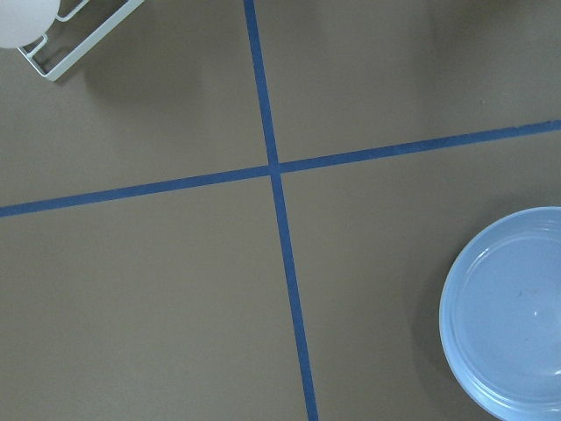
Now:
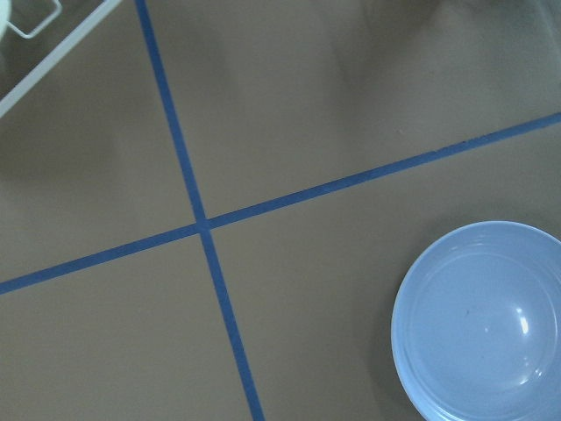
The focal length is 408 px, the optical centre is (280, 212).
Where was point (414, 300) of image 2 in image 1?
[468, 272]
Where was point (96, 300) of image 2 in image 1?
[170, 222]
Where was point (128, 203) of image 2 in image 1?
[208, 138]
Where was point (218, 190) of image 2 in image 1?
[293, 137]
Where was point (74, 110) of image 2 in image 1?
[168, 41]
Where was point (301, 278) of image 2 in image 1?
[360, 233]
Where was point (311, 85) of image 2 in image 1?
[402, 42]
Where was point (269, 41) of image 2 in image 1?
out of view
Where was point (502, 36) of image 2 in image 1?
out of view
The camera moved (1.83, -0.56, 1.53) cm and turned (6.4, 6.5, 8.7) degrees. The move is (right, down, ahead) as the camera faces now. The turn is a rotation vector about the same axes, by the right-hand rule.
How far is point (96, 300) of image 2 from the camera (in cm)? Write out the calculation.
Match in image 1: (170, 222)
Lens distortion: small
With the camera's turn undone = (170, 222) rotated by (-6.4, -6.5, -8.7) degrees = (124, 290)
Disparity in x = 124 - 96 = 28 px
Pixels from centre = 124 - 280 = -156 px
Depth = (focal length * move right - pixels from centre * move ahead) / disparity = (408 * 1.83 - (-156) * 1.53) / 28 = (746.64 - (-238.68)) / 28 = 985.32 / 28 = 35.2 cm
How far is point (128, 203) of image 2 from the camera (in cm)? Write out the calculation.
Match in image 1: (208, 138)
Lens distortion: small
With the camera's turn undone = (208, 138) rotated by (-6.4, -6.5, -8.7) degrees = (153, 198)
Disparity in x = 153 - 128 = 25 px
Pixels from centre = 153 - 280 = -127 px
Depth = (focal length * move right - pixels from centre * move ahead) / disparity = (408 * 1.83 - (-127) * 1.53) / 25 = (746.64 - (-194.31)) / 25 = 940.95 / 25 = 37.6 cm
